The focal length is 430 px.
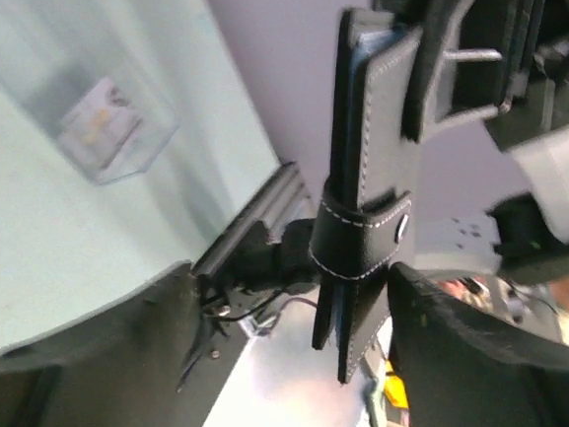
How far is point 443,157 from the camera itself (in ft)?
2.447

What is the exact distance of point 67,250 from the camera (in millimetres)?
386

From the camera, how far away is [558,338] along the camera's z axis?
0.950 meters

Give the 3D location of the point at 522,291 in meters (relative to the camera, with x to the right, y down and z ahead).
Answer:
(0.538, 0.177, 0.939)

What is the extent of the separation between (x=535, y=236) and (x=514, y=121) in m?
0.223

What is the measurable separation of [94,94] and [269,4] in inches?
15.68

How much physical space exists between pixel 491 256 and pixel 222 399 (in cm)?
35.8

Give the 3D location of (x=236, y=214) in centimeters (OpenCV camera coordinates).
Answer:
(-7.2, 0.2, 63.7)

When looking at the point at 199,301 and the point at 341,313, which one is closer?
the point at 341,313

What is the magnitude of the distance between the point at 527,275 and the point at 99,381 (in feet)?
1.584

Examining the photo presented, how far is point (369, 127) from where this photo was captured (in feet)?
0.320

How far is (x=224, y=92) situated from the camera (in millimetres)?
683

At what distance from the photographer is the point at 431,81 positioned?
0.126 m

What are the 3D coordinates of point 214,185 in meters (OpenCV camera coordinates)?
(-0.099, -0.039, 0.605)

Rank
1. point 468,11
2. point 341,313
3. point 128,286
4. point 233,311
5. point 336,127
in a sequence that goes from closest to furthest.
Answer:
point 336,127, point 341,313, point 468,11, point 128,286, point 233,311

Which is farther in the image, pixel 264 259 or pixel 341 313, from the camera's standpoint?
pixel 264 259

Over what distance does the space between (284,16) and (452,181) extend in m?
0.413

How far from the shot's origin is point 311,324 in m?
0.765

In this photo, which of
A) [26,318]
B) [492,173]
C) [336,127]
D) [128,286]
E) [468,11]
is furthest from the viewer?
[492,173]

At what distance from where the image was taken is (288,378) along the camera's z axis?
66.1 centimetres

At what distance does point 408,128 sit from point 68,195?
364mm

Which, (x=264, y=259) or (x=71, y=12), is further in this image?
(x=264, y=259)

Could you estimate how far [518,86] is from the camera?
0.184 m
